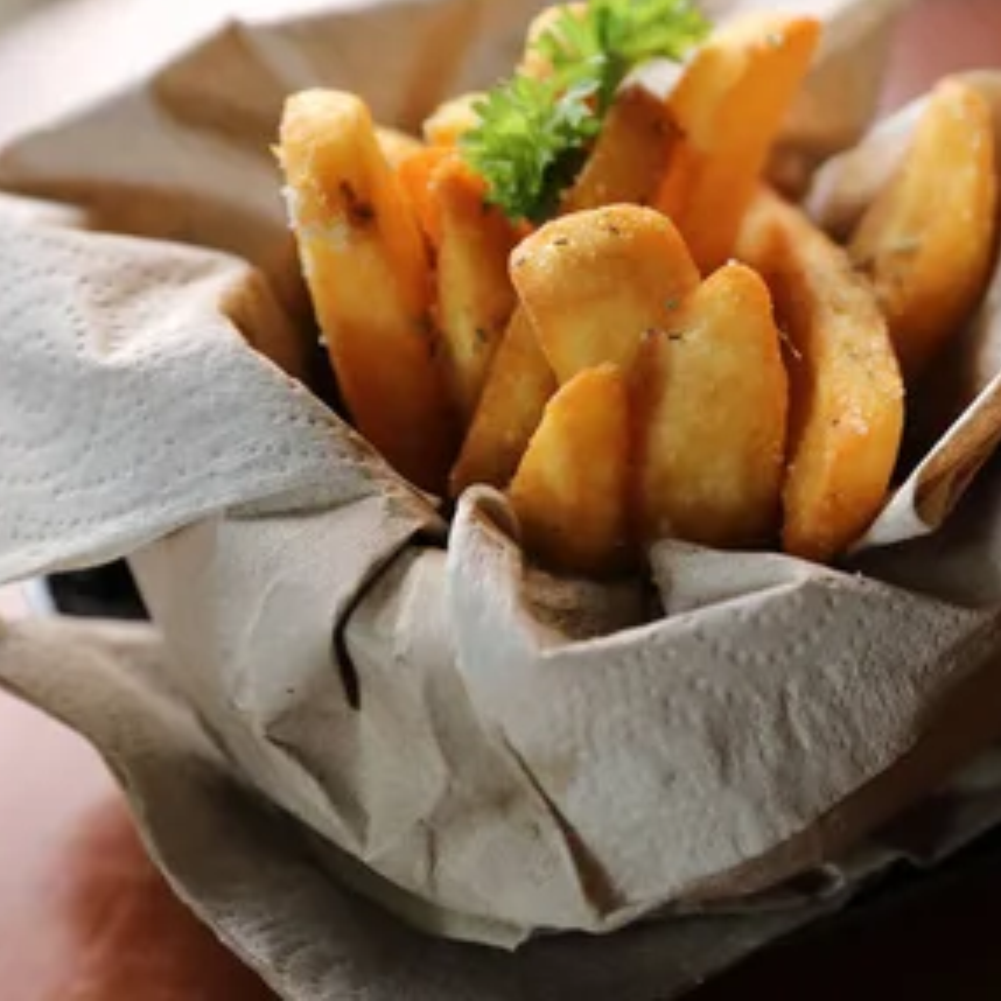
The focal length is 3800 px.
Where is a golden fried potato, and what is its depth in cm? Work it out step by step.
Position in the image: (365, 281)
Endpoints: (313, 92), (425, 488)
Apparent span = √((425 − 313)² + (488 − 92)²) = 412 px
Physical span ≈ 5.4 cm
Distance from the camera = focal length × physical span ÷ apparent span = 3800 × 5.4 ÷ 412 = 49.8 cm
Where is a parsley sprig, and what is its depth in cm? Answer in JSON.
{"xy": [572, 89], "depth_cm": 51.6}
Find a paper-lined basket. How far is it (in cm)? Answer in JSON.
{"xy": [425, 617], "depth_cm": 47.0}
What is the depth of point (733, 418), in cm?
48.1
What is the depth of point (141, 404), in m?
0.493
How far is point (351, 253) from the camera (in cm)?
49.4
